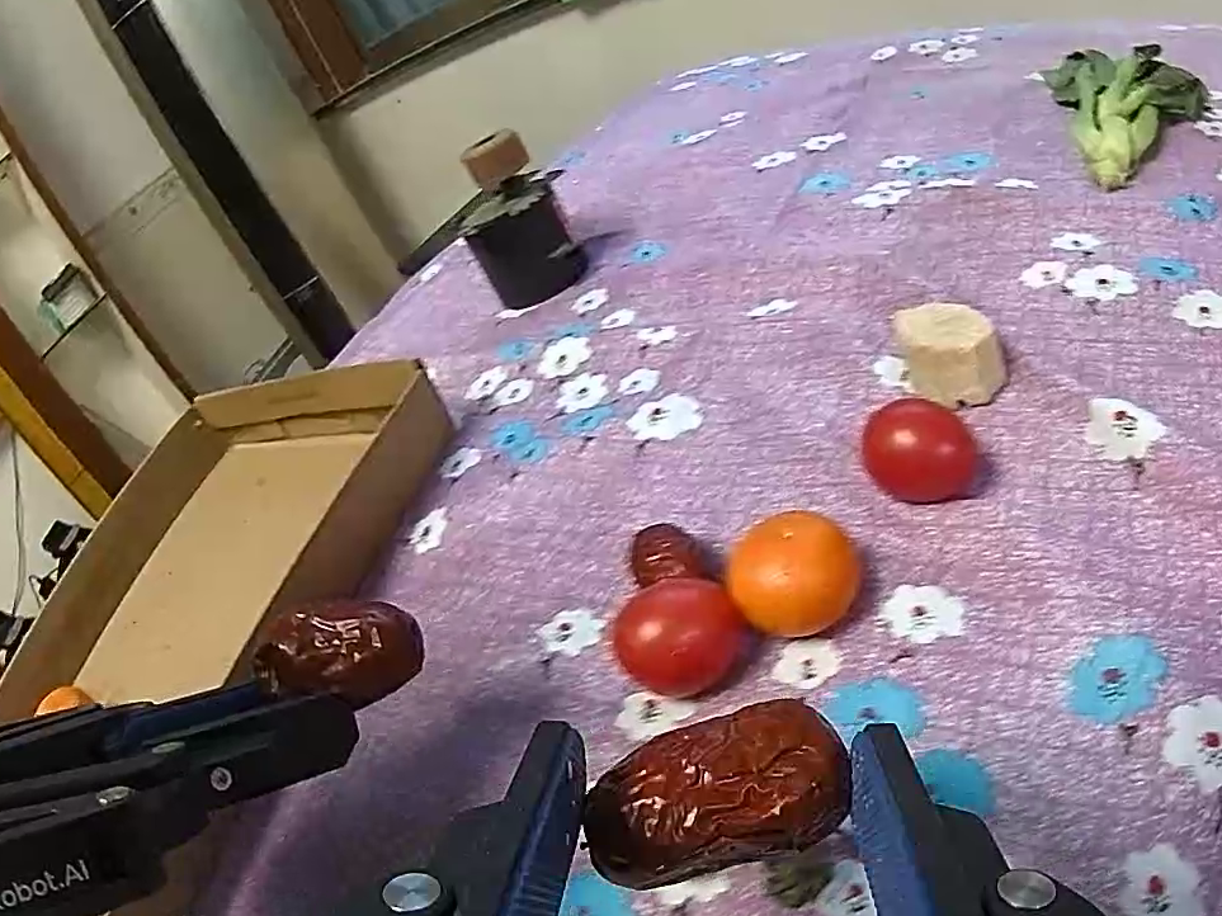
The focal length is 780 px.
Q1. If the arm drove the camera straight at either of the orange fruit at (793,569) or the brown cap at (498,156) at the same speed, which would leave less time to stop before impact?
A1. the orange fruit

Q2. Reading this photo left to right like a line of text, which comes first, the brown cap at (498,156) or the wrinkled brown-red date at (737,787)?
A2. the brown cap

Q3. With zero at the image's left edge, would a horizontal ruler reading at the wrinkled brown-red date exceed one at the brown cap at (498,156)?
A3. yes

